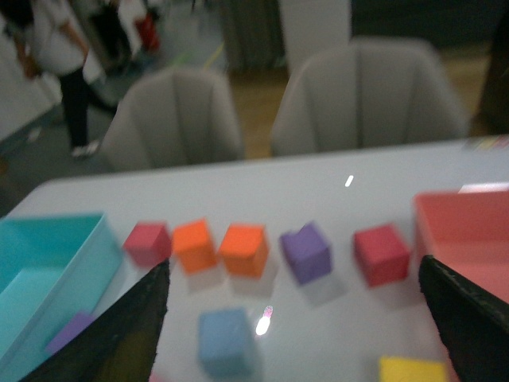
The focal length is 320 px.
the blue block near <227, 352> lateral side vs the fingertips:
Left.
the yellow block near <396, 369> sideways correction:
13.0 cm to the right.
remaining fingertip advance to the blue block near <227, 352>:
14.7 cm.
the blue block near <227, 352> up/down offset (gripper frame):
26.8 cm down.
fingertip plane to the yellow block near <396, 369>:
10.4 cm.
